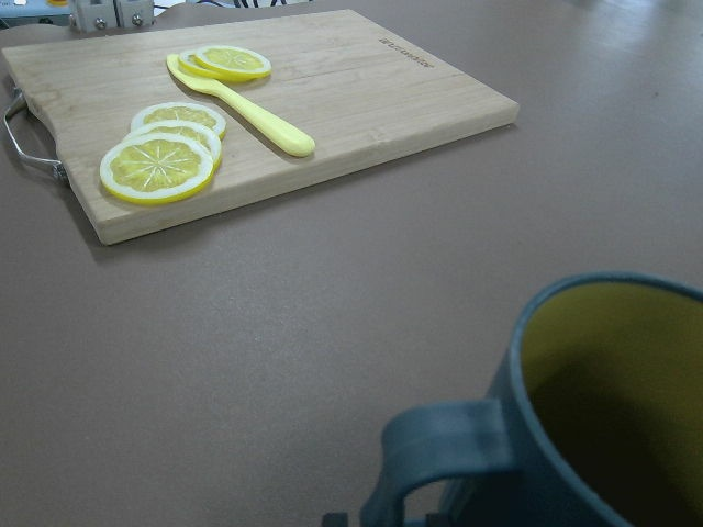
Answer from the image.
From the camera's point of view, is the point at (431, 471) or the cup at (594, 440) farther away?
the cup at (594, 440)
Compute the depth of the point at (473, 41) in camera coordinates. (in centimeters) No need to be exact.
~56 cm
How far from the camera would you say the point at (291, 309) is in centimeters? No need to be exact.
~25 cm
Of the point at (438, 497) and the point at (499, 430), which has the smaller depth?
the point at (499, 430)
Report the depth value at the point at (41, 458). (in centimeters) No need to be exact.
~18 cm
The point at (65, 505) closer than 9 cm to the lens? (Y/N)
N
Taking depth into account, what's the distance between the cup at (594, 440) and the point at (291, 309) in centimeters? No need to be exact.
~14 cm
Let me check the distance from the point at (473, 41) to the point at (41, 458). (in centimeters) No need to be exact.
~55 cm
